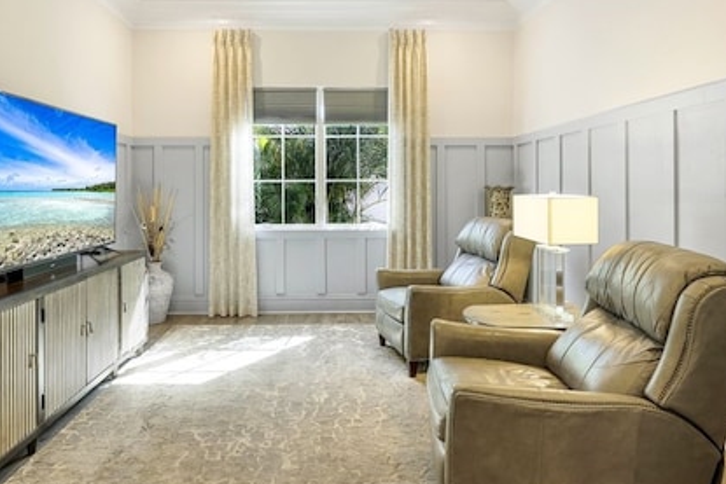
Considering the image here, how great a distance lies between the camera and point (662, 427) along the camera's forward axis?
5.68ft

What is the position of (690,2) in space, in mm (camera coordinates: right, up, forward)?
(1705, 1261, 2746)

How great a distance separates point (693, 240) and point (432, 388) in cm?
163

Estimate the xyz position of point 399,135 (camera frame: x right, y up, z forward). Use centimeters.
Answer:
(36, 107, 516)

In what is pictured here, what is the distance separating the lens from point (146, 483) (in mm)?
2340

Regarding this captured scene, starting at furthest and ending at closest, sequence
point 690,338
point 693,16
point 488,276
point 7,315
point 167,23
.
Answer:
point 167,23
point 488,276
point 693,16
point 7,315
point 690,338

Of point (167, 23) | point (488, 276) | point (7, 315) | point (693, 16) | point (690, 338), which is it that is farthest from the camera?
point (167, 23)

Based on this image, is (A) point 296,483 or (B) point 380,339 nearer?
(A) point 296,483

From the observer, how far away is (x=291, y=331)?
475cm

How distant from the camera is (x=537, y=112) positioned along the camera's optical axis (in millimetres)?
4781

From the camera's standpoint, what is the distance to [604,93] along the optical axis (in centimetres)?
363

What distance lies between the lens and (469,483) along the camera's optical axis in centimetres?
181

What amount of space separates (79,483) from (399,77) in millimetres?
4209

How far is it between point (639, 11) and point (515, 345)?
2.21 meters

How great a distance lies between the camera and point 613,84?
11.5 feet

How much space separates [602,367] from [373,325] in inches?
120

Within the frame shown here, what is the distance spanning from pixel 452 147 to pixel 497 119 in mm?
556

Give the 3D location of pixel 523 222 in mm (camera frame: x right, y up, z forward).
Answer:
(889, 117, 2976)

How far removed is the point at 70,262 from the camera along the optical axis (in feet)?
10.9

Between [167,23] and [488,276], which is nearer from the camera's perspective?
[488,276]

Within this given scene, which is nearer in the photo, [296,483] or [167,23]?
[296,483]

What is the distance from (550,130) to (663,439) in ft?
10.7

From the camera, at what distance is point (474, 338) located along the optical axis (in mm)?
2559
